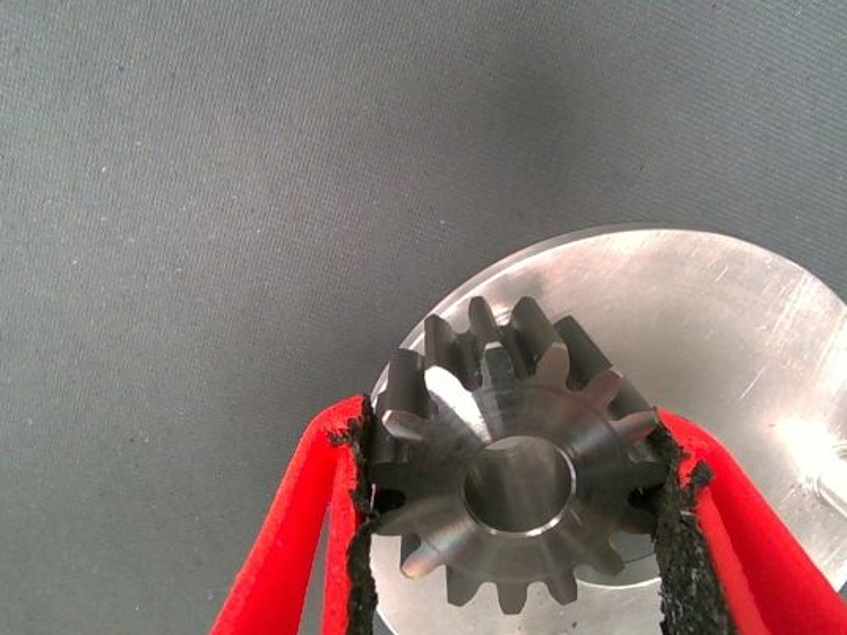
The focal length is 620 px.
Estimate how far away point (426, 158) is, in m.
0.128
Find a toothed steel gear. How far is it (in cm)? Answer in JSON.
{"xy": [510, 454], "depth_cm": 8.5}
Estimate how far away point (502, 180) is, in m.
0.131
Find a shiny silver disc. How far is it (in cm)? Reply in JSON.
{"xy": [731, 339], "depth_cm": 13.4}
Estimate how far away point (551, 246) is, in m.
0.128
